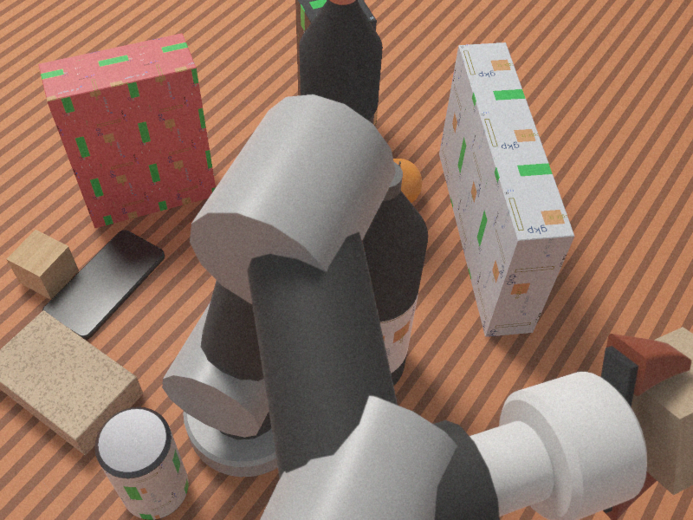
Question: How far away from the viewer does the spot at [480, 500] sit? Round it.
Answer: Roughly 0.42 m

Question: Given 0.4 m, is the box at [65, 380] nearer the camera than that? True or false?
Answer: False

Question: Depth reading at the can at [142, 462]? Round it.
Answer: Roughly 0.68 m

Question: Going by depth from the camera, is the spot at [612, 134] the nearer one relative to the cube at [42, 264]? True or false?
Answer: False

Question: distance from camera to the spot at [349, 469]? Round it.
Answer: Roughly 0.41 m

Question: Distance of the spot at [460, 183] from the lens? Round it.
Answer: Roughly 0.96 m

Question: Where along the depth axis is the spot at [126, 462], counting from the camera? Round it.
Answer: Roughly 0.68 m

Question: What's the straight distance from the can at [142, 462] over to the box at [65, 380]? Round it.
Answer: Roughly 0.18 m

